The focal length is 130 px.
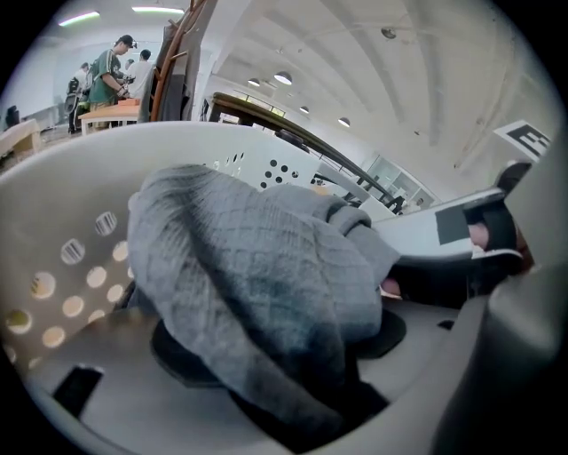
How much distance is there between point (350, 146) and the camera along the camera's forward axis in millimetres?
5193

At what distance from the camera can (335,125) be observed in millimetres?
5043

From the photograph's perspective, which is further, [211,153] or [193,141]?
[211,153]

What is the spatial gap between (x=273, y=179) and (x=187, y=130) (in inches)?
4.72

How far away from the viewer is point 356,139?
4.99m

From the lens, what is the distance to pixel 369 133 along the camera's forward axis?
4.41 metres

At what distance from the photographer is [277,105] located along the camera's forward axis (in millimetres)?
5023

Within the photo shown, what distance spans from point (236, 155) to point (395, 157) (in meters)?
7.00

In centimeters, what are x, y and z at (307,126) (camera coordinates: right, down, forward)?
(113.3, -458.5, 544.5)

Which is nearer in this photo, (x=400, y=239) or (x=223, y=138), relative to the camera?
(x=400, y=239)

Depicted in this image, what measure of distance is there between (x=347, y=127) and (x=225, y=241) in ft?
22.81

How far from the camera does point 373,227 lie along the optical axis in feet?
0.33

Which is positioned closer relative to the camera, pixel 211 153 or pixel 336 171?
pixel 211 153

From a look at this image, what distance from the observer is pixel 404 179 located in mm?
4531

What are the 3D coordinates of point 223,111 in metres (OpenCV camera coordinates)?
(-0.241, -0.449, 0.413)

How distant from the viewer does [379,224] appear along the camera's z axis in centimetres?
9.5

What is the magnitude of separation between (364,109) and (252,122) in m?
5.82

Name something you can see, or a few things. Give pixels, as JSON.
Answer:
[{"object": "basket wall", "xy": [53, 230]}, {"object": "grey knitted garment", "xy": [256, 284]}]
